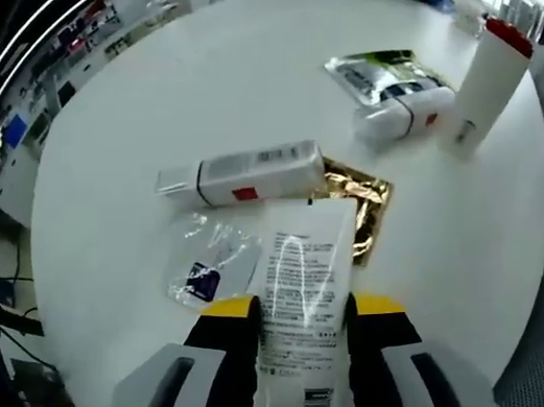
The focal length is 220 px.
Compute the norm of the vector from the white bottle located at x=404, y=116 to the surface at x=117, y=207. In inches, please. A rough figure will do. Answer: Around 11 inches.
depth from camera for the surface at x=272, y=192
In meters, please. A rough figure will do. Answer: About 0.14 meters.
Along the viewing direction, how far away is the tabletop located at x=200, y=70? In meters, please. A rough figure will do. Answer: Somewhere near 0.27 meters.
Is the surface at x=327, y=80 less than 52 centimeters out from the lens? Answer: yep
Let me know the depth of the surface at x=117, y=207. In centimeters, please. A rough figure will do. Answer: The surface at x=117, y=207 sits about 18 centimeters away.
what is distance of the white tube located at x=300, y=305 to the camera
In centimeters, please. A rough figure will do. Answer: Its depth is about 10 centimeters.
